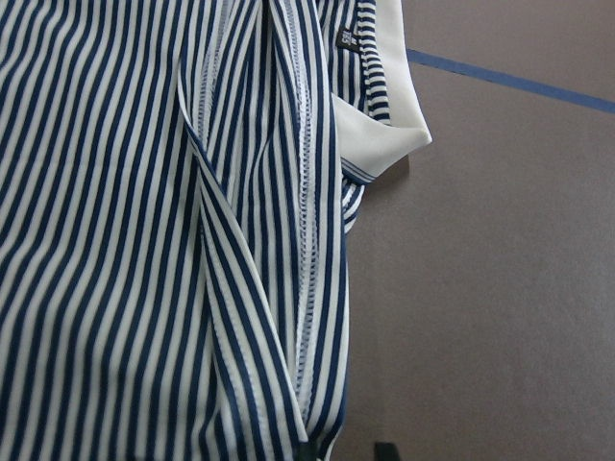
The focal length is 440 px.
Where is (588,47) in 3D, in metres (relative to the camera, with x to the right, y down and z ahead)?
(0.199, -0.129, 0.315)

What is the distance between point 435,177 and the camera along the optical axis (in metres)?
0.238

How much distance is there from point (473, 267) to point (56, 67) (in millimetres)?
223

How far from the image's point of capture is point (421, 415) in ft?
0.602

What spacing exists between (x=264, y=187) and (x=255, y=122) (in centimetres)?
3.8

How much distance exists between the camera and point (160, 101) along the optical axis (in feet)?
0.702

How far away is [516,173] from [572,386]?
0.374 feet

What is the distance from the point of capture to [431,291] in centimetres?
20.9

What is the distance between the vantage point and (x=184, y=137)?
0.207m

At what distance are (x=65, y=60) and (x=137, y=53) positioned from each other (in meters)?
0.033

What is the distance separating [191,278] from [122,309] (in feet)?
0.092

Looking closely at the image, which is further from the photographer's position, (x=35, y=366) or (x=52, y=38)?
(x=52, y=38)

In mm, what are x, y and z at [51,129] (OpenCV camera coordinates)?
(-115, -45, 198)

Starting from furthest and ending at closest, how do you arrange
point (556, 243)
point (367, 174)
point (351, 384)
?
point (556, 243) > point (367, 174) > point (351, 384)

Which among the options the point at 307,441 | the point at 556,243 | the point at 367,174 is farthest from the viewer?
the point at 556,243

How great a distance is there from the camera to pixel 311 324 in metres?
0.176

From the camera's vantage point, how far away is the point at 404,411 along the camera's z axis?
18.3 cm

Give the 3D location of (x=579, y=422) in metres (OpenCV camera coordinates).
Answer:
(0.120, 0.086, 0.196)

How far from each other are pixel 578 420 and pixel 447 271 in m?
0.085

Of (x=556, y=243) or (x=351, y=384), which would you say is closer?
(x=351, y=384)

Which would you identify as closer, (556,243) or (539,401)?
(539,401)

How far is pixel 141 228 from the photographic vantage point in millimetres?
185

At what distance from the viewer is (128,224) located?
0.607 feet
